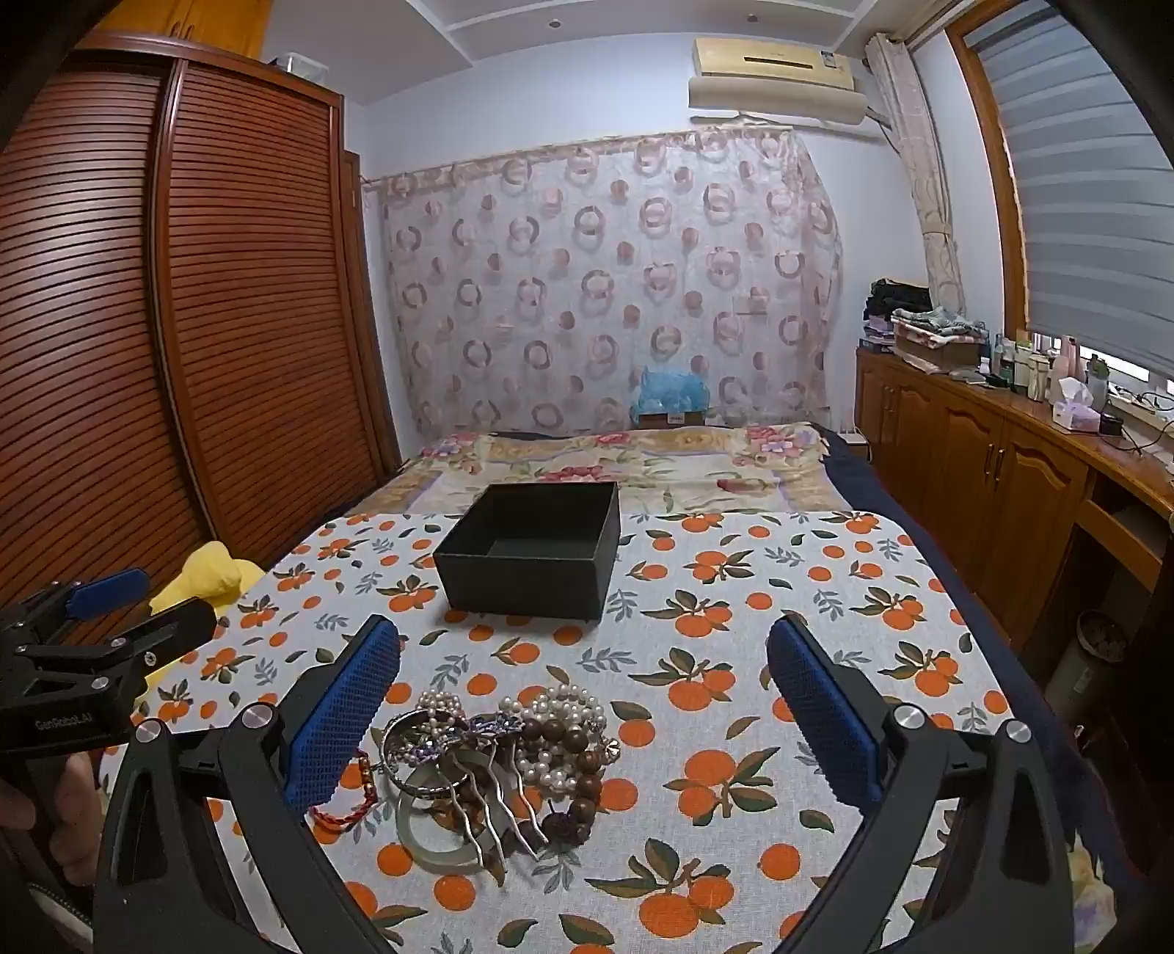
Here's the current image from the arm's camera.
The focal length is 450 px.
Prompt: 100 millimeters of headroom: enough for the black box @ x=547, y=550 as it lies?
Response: yes

